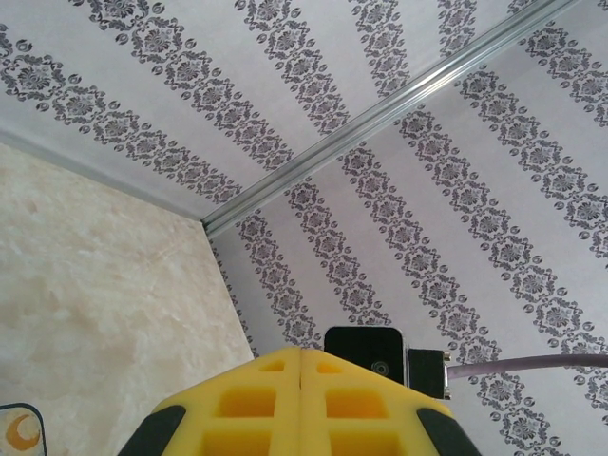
| the surface at (x=431, y=116) depth beyond the surface at (x=232, y=20) | 26.4cm. |
| the tin near (x=20, y=429) to the surface at (x=523, y=439) dist | 65.1cm. |
| the surface at (x=284, y=172) / the surface at (x=145, y=72) distance | 37.8cm. |
| distance camera to the surface at (x=266, y=207) | 83.4cm. |
| depth reading for the tin near (x=20, y=429) | 22.0cm. |
| deeper of the surface at (x=523, y=439) and the surface at (x=145, y=72) | The surface at (x=523, y=439). |
| the surface at (x=61, y=275) distance to camera | 39.9cm. |
| the surface at (x=284, y=172) z-depth | 81.2cm. |
